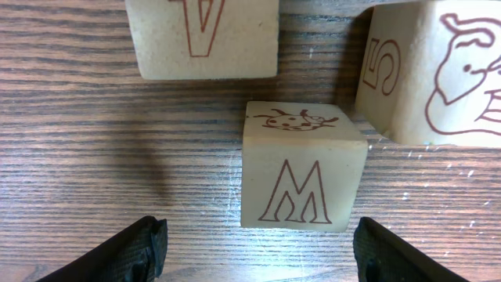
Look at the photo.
Determine whether the block at pixel column 305, row 152 is narrower than 1.8 cm. Reply YES or NO.
NO.
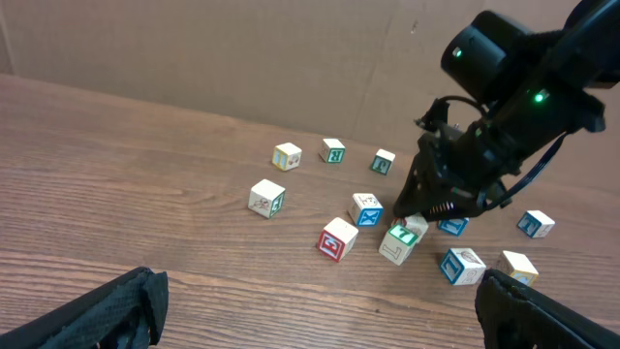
Determine whether the pale wooden cube at pixel column 265, row 203 is narrower than 7.1 cm. Reply YES or NO.
YES.
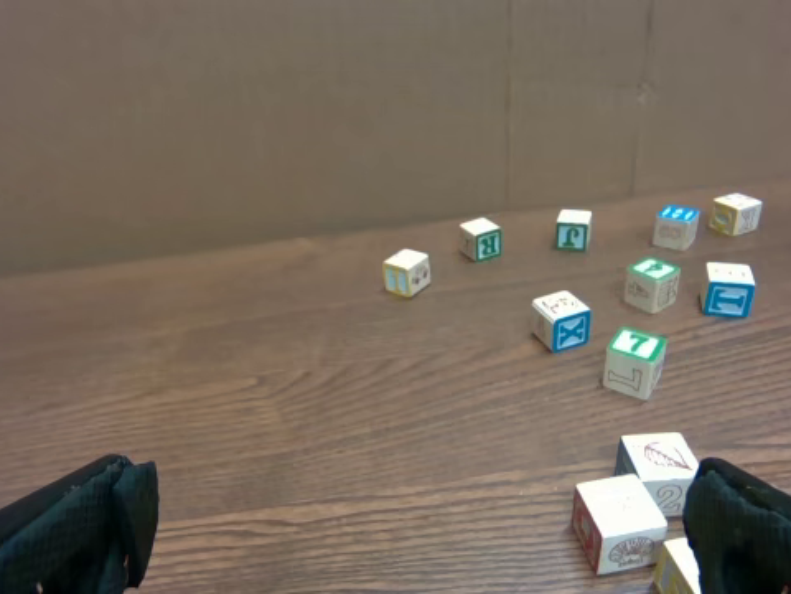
Determine whether the yellow-faced cube at pixel column 407, row 271 is narrower than 2 cm. Reply YES or NO.
NO.
